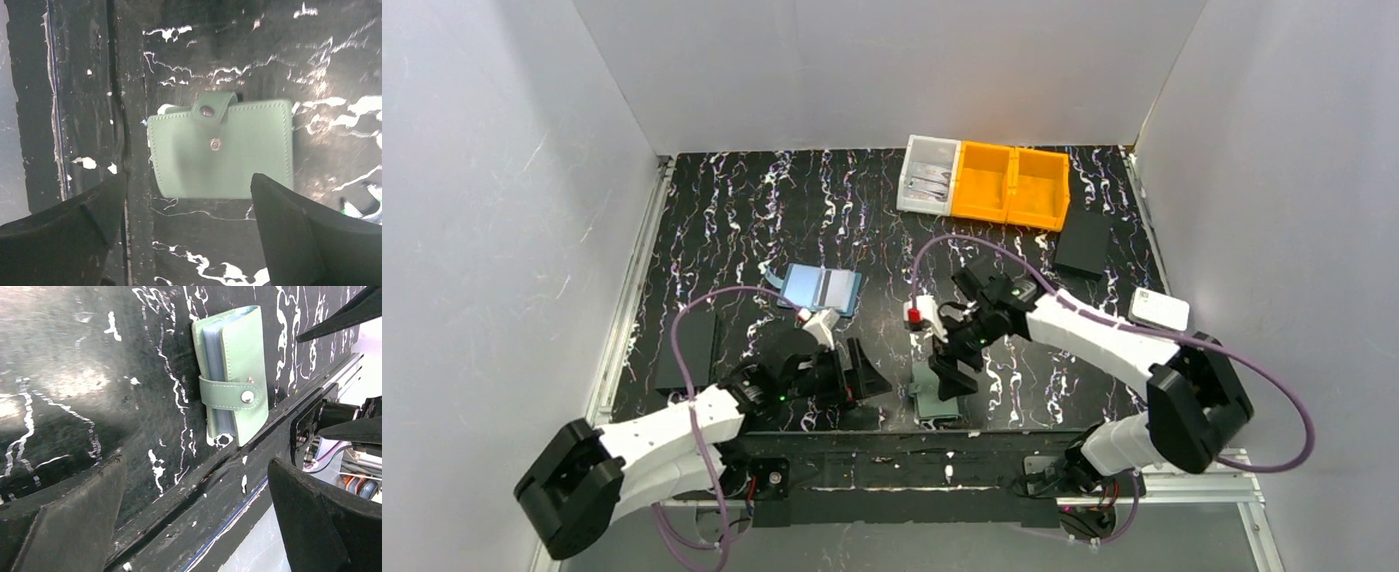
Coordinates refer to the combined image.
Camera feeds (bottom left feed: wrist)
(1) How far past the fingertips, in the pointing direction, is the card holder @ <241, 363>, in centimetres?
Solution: approximately 8.9 cm
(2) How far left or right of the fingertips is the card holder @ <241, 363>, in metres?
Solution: 0.035 m right
